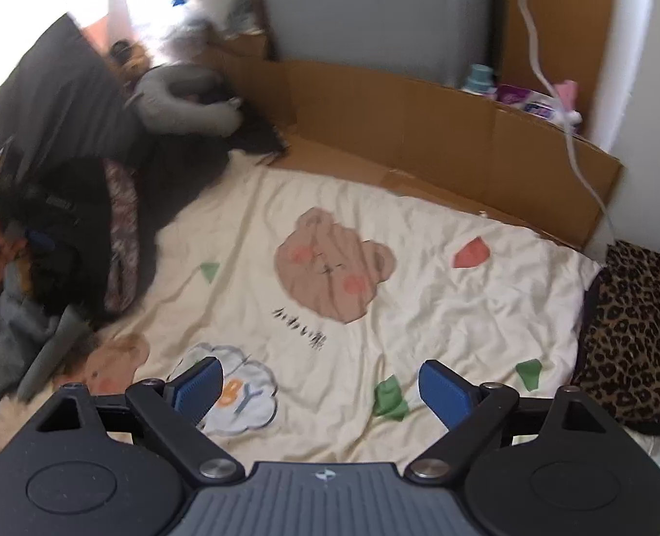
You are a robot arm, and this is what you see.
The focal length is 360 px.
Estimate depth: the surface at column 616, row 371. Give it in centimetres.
36.5
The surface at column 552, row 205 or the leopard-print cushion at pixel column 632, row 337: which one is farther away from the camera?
surface at column 552, row 205
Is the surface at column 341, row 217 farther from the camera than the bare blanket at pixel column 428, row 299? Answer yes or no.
yes
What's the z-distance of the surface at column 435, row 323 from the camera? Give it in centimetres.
51.8
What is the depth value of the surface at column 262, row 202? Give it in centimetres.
71.8
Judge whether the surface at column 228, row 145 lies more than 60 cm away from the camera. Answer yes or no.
yes
